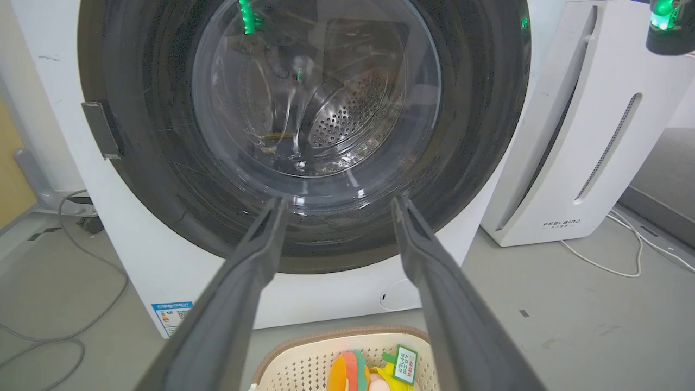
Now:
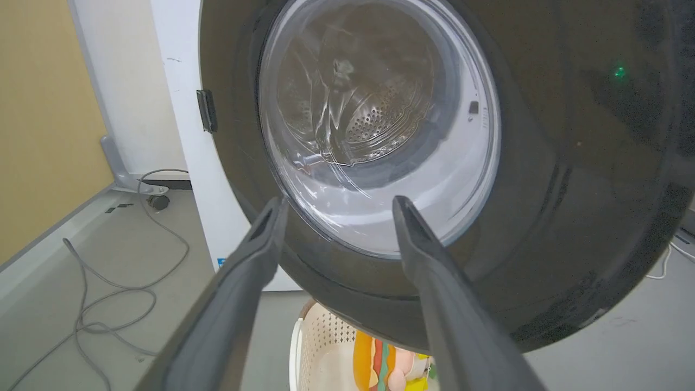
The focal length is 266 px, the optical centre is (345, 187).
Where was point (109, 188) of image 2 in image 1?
[31, 211]
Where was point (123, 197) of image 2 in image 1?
[50, 220]
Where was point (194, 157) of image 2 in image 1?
[97, 189]
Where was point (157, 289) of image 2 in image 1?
[86, 337]
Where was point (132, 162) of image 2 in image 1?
[59, 178]
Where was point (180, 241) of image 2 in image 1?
[117, 273]
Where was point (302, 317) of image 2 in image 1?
[256, 382]
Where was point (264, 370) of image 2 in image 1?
out of view
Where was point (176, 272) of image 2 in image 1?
[110, 314]
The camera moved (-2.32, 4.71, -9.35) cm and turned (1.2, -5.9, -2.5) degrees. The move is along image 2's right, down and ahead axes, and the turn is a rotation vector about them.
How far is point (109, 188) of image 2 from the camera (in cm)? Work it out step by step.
Match in image 1: (31, 211)
Lens distortion: too large to triangulate
Depth: about 95.0 cm
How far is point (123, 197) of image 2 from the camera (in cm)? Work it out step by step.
Match in image 1: (50, 220)
Lens distortion: too large to triangulate
Depth: about 102.0 cm
